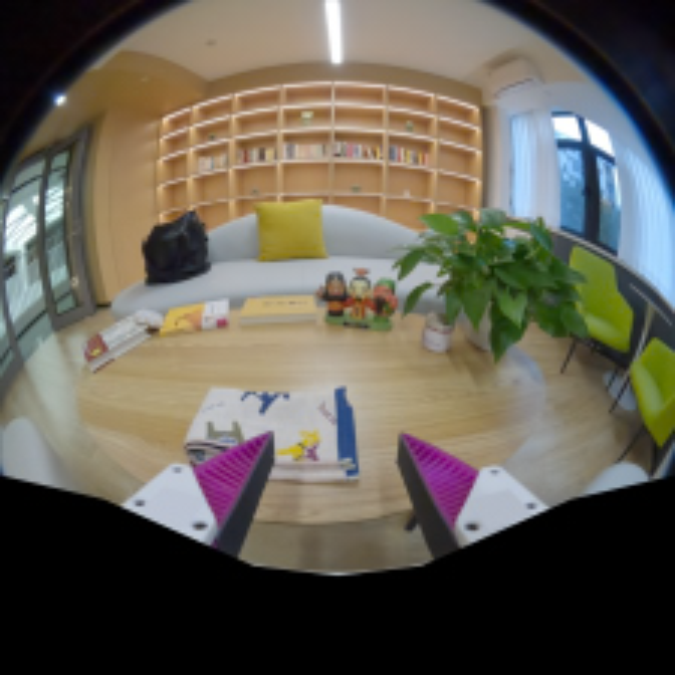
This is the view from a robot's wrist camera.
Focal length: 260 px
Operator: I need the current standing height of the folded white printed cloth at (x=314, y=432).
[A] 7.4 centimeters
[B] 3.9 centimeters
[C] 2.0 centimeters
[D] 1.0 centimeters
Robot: [B] 3.9 centimeters
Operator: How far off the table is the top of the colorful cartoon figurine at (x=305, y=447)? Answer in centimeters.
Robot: 1.8 centimeters
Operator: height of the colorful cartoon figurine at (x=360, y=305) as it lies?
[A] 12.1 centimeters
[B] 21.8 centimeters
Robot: [A] 12.1 centimeters
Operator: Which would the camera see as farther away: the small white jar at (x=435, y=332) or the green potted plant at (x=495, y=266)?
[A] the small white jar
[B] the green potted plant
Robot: [A] the small white jar
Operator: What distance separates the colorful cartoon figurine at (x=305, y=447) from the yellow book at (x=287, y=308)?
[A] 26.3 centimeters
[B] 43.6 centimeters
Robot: [B] 43.6 centimeters
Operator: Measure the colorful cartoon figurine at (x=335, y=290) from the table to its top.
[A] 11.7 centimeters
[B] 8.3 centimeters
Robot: [A] 11.7 centimeters
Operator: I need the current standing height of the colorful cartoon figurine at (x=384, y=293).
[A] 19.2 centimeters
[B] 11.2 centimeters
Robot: [B] 11.2 centimeters
